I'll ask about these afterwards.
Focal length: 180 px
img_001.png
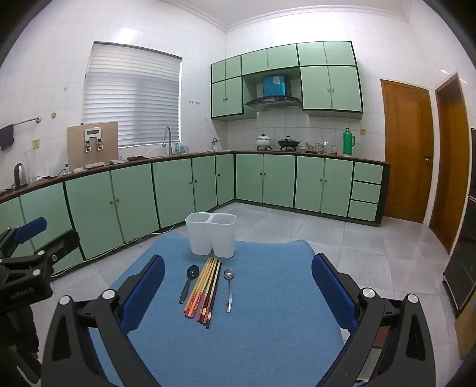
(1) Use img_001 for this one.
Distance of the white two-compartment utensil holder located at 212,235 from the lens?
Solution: I'd estimate 532 millimeters.
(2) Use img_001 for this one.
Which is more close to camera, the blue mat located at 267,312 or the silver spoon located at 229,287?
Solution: Should be the blue mat.
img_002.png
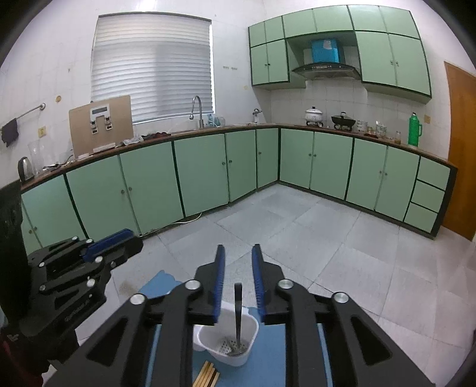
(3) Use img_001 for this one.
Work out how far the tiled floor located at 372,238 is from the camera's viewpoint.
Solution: It's 1537 millimeters away.
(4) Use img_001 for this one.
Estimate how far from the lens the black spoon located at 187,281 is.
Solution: The camera is 434 millimeters from the black spoon located at 187,281.
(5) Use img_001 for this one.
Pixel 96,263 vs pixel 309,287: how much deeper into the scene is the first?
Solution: 770 millimeters more distance.
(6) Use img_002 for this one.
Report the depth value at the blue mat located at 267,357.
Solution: 242 millimeters from the camera.
